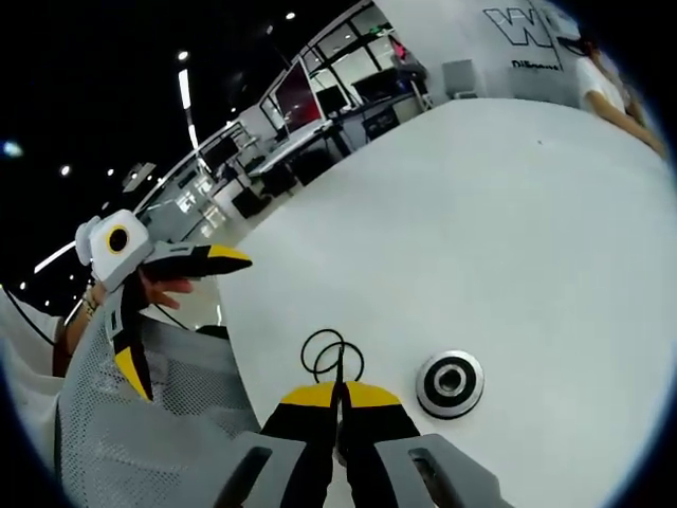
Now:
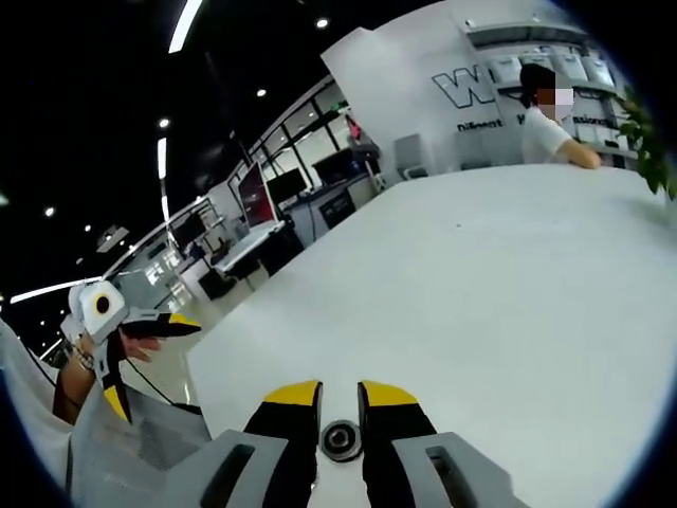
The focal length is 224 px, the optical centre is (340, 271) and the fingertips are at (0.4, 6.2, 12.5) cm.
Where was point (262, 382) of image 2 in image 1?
[294, 303]
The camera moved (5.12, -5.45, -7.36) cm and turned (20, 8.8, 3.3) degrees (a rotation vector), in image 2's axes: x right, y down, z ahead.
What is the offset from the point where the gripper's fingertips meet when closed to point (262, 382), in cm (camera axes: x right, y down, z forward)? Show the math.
Same point in image 1: (294, 303)
Lens distortion: too large to triangulate
Depth by eye ≈ 28.6 cm
Right of the camera ≈ -11.4 cm
Down from the camera ≈ 16.2 cm
From the fingertips = (right, down, depth) − fingertips = (-11.4, 16.2, 28.6) − (0.4, 6.2, 12.5) = (-11.8, 10.0, 16.1) cm
Between the fingers? no
